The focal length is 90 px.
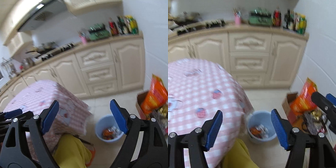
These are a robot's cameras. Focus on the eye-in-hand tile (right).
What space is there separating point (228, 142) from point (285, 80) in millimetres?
1136

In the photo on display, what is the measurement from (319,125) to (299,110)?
27.5 centimetres

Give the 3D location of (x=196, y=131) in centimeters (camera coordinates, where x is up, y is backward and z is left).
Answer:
(-4.2, -6.5, 4.9)

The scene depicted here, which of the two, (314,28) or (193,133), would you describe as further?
(314,28)

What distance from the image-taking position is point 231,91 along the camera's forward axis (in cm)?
24.5

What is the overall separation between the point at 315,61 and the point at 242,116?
886 mm

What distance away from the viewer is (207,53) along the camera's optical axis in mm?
831

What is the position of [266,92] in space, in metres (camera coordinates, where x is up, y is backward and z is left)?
(-0.115, -1.230, -0.188)

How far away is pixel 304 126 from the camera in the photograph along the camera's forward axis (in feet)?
1.91

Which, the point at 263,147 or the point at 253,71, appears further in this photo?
the point at 253,71

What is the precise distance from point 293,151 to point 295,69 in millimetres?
1157

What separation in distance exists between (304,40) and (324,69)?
37.8 centimetres

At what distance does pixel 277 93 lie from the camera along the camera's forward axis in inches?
48.70

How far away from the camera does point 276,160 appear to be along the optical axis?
23.93 inches

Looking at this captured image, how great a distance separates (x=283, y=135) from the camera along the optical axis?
7.3 centimetres

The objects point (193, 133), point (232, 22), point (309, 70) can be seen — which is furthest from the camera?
point (232, 22)

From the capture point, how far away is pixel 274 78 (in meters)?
1.14

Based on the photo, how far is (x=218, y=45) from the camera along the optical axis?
79.8 cm

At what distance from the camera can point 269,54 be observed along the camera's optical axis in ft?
2.99

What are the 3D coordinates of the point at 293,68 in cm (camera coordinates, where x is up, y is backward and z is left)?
(19.5, -105.3, -50.0)

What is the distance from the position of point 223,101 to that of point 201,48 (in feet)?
2.65

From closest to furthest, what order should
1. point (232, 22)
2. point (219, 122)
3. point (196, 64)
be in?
1. point (219, 122)
2. point (196, 64)
3. point (232, 22)

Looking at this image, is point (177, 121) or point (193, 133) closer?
point (193, 133)
